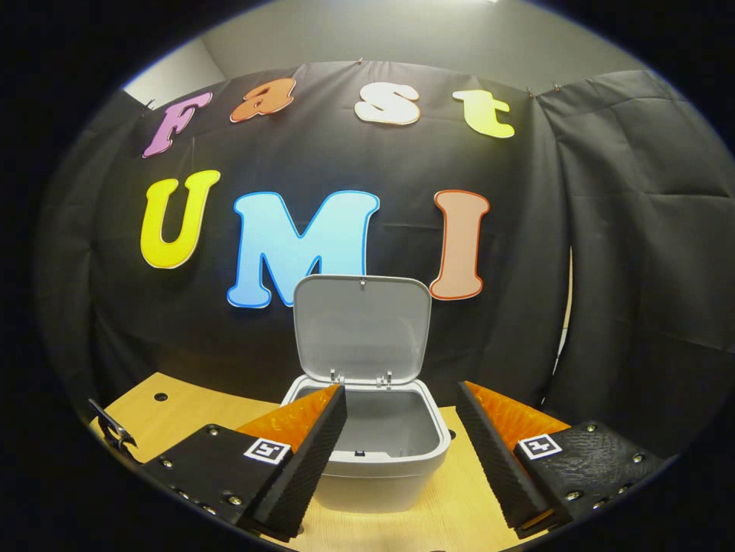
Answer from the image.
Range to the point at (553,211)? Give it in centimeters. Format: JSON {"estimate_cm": 52.6}
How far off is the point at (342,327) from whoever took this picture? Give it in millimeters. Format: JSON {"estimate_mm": 336}
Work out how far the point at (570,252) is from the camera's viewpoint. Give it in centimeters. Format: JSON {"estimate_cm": 50.8}
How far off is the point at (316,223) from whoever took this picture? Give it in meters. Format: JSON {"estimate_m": 0.524}
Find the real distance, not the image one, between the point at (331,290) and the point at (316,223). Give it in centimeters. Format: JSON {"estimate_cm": 26.3}
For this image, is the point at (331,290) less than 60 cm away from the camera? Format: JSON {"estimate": true}
